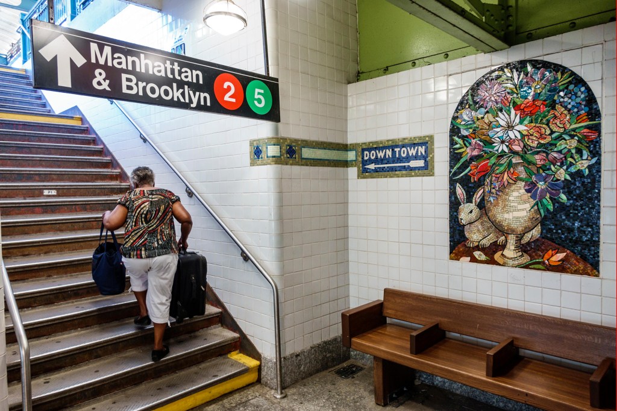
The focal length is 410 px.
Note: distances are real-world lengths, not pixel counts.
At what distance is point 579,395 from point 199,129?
3.75 m

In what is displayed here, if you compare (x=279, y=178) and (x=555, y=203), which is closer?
(x=555, y=203)

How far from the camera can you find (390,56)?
3900 millimetres

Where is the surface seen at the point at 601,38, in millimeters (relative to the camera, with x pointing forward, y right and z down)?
(2691, 1941, -1107)

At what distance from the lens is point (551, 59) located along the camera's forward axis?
2914 millimetres

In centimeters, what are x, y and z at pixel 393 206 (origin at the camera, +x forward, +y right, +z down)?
(382, 80, 1)

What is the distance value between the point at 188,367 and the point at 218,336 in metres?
0.41

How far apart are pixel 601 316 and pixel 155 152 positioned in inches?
176

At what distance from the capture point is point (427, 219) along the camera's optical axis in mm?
3576

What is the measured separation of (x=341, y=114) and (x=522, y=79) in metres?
1.66

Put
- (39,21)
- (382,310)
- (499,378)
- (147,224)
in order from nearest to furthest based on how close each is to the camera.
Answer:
(39,21) → (499,378) → (147,224) → (382,310)

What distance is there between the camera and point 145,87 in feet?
7.58

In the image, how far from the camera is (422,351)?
3.13 meters

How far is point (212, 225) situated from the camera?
4.09 meters

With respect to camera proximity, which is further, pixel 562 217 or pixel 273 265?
pixel 273 265

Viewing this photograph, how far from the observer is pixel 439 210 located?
3.50m

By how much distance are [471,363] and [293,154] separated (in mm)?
2178

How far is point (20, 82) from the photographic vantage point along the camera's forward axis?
24.4ft

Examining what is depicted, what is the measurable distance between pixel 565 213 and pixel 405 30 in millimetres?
2117

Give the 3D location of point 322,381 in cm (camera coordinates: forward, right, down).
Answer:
(370, 13, 160)

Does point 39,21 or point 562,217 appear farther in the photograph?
point 562,217

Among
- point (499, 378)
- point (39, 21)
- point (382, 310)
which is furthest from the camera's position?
point (382, 310)

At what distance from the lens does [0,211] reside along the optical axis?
13.6 feet
